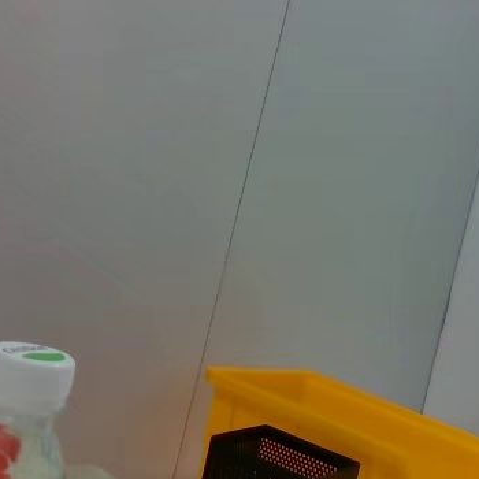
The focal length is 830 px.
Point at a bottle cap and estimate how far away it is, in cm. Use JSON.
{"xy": [25, 377], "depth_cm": 28.8}
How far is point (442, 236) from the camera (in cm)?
102.6
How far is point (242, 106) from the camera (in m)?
0.704
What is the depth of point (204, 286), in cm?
70.7
